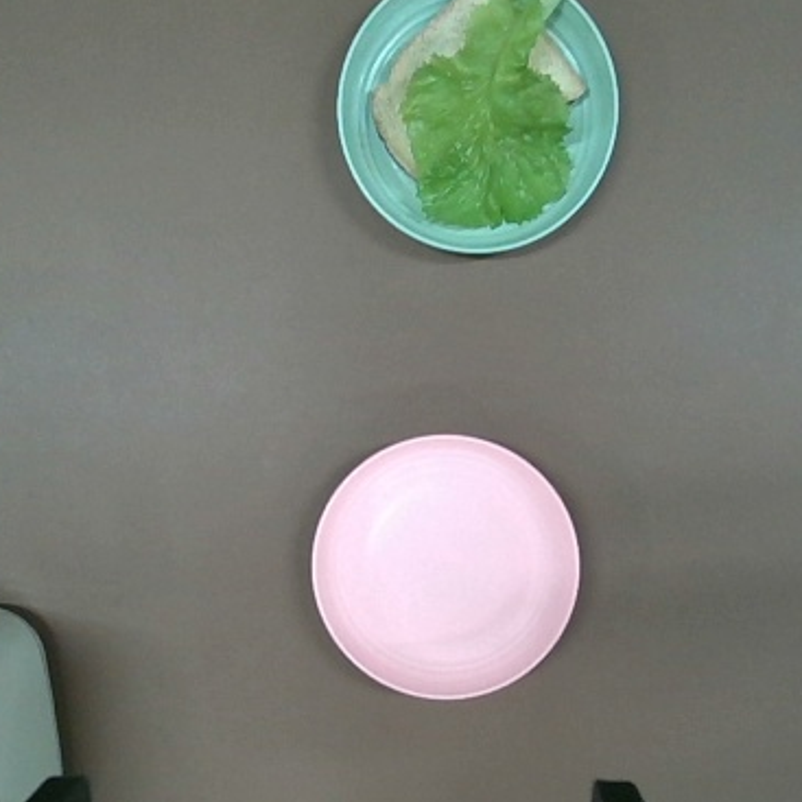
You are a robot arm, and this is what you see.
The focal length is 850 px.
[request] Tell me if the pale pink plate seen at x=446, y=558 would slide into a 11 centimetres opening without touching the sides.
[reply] No.
